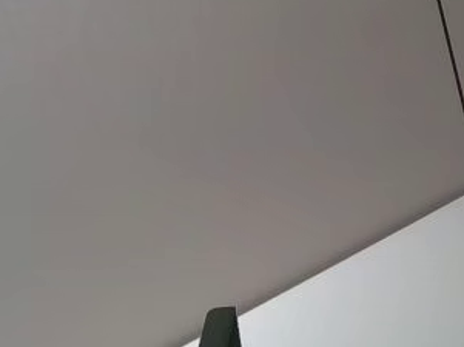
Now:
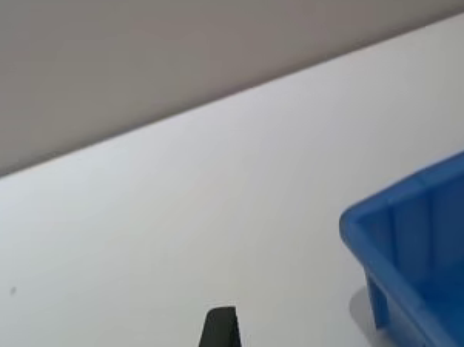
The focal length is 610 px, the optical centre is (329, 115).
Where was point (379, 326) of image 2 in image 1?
out of view
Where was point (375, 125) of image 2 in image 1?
[372, 339]
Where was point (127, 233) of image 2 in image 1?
out of view
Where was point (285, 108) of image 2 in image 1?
[282, 330]
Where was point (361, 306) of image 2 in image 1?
out of view
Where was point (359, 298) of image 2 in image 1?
out of view
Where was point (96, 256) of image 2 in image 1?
out of view
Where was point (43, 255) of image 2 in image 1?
out of view
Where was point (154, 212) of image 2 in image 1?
out of view
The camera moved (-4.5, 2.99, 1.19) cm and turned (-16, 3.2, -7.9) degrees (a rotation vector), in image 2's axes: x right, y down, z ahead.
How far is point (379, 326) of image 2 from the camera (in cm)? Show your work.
Match in image 1: out of view, so can't triangulate
Depth: about 32.1 cm
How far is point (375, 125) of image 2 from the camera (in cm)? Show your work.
Match in image 1: (372, 339)
Lens distortion: small
With the camera's turn undone = (372, 339) rotated by (16, -3.2, 7.9) degrees = (318, 161)
Disparity in x = 318 - 375 = -57 px
Pixels from centre = 318 - 329 = -11 px
Depth = (focal length * move right - pixels from centre * move ahead) / disparity = (610 * (-4.5) - (-11) * 1.19) / (-57) = (-2745 - (-13.09)) / (-57) = -2731.91 / (-57) = 47.9 cm
